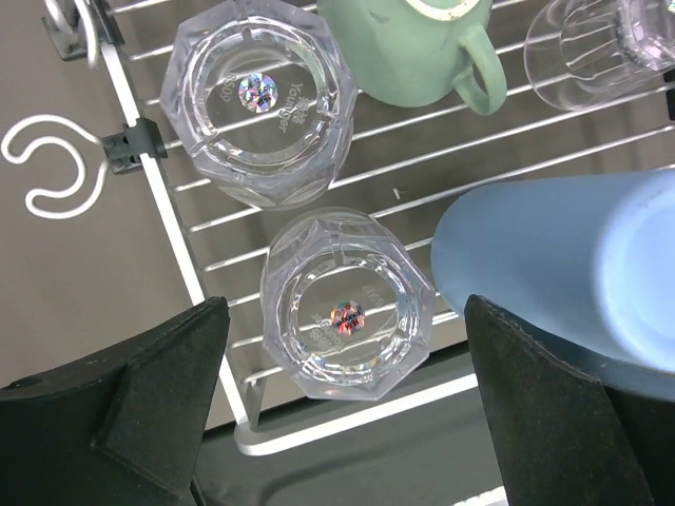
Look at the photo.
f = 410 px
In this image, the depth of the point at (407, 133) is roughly 27.5 centimetres.
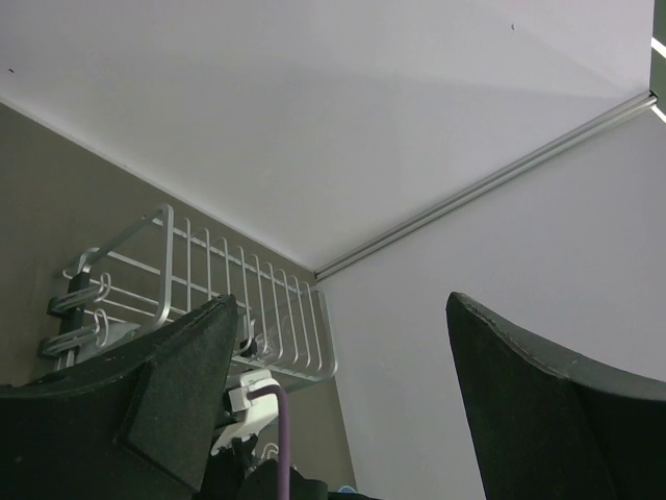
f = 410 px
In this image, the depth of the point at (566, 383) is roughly 7.0 centimetres.
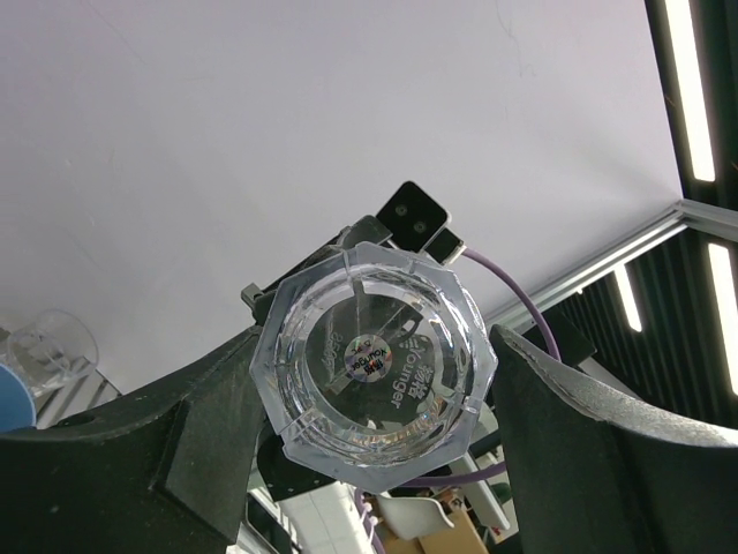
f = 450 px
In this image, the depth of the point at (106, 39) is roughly 50.0 centimetres.
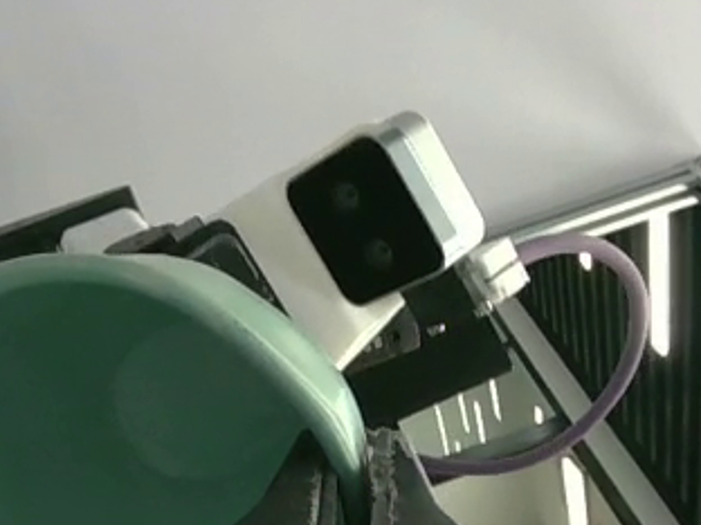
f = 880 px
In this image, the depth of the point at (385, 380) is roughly 91.6 centimetres.
